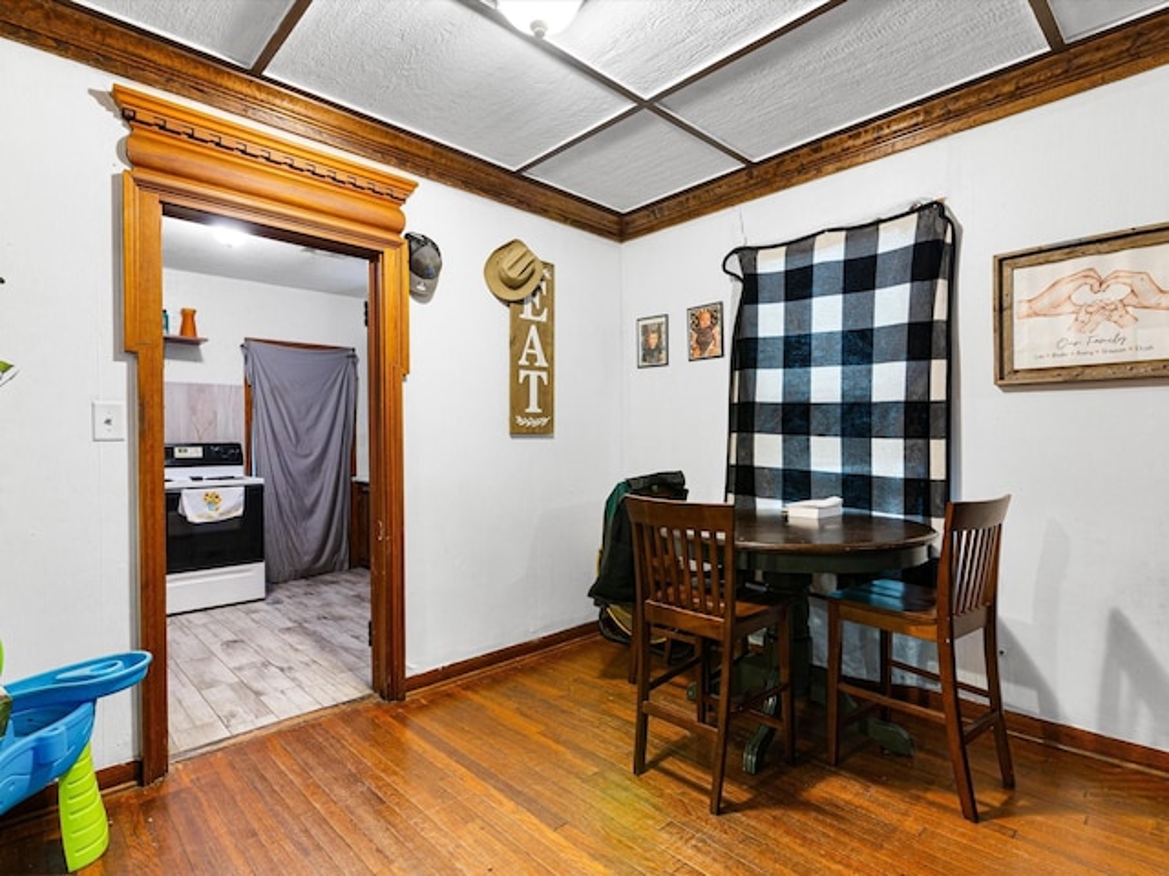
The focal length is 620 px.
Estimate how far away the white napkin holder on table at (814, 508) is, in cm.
250.8
